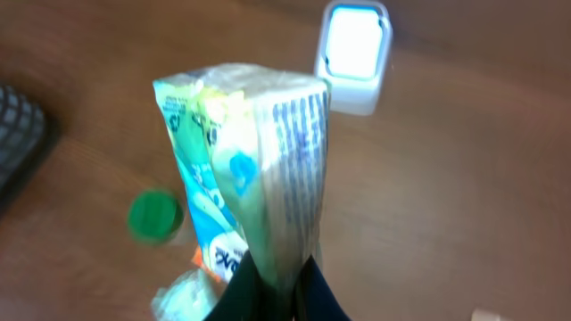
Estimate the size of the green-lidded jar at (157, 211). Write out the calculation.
Physical size ≈ 6.6 cm
Opposite edges: (143, 241), (167, 193)
Size in the image = sqrt((167 - 143)^2 + (241 - 193)^2) = 54 px
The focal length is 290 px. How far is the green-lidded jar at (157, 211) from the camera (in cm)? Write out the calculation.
Distance = focal length * physical size / size in the image = 290 * 6.6 / 54 = 35.4 cm
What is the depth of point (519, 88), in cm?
41.3
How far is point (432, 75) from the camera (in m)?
0.441
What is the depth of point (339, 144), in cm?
43.5
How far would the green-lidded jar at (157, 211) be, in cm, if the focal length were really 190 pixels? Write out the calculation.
Distance = focal length * physical size / size in the image = 190 * 6.6 / 54 = 23.2 cm
